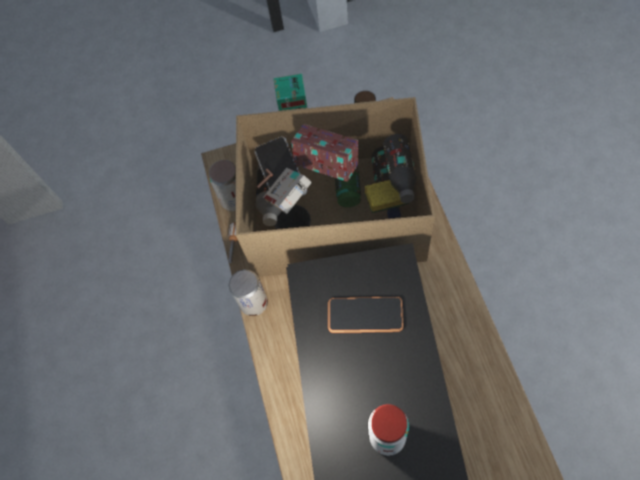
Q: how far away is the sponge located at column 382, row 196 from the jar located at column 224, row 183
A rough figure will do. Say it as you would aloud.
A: thirty-six centimetres
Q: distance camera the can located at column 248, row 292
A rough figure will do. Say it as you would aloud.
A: one hundred thirty centimetres
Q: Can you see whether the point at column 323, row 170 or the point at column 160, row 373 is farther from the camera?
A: the point at column 160, row 373
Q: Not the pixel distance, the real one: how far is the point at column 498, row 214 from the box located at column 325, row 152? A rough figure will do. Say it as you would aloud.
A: one hundred forty centimetres
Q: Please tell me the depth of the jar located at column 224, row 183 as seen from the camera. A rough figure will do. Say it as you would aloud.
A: one hundred forty-one centimetres
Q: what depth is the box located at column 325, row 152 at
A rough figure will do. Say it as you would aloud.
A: one hundred thirty centimetres
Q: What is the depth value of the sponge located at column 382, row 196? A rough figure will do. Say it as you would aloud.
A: one hundred thirty-six centimetres
